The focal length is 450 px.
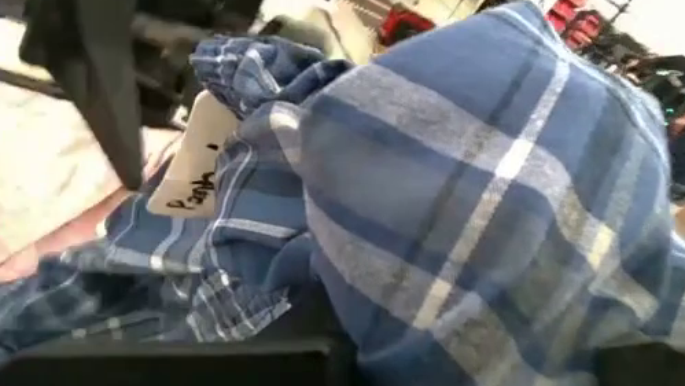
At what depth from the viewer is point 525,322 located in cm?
6.0

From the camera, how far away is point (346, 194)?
0.234 ft

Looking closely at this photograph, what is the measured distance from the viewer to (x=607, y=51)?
3.384 meters

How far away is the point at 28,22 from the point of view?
0.596 ft

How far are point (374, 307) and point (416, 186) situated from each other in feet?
0.063

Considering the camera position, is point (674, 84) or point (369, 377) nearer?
point (369, 377)

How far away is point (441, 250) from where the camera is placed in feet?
0.211

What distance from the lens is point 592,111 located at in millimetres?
72

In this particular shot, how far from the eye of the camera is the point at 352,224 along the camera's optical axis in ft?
0.230

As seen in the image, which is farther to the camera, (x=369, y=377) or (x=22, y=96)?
(x=22, y=96)

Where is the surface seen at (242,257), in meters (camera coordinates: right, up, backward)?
(-0.023, -0.015, -0.106)

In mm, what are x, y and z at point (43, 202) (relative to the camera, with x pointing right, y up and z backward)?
(-222, -7, -342)

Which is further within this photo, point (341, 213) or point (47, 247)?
point (47, 247)

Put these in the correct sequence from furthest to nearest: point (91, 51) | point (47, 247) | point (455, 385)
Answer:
point (47, 247) → point (91, 51) → point (455, 385)

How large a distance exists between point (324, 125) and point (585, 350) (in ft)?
0.163

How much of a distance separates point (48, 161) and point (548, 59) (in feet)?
1.261

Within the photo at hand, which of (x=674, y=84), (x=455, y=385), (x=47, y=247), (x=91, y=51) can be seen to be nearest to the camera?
(x=455, y=385)

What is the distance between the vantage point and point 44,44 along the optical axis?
182 mm

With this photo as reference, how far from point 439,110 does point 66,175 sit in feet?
1.213

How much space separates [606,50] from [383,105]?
13.410 feet

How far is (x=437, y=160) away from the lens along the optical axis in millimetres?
68

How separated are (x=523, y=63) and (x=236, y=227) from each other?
0.070 meters

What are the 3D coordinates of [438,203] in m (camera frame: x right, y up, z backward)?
(0.014, -0.002, -0.066)
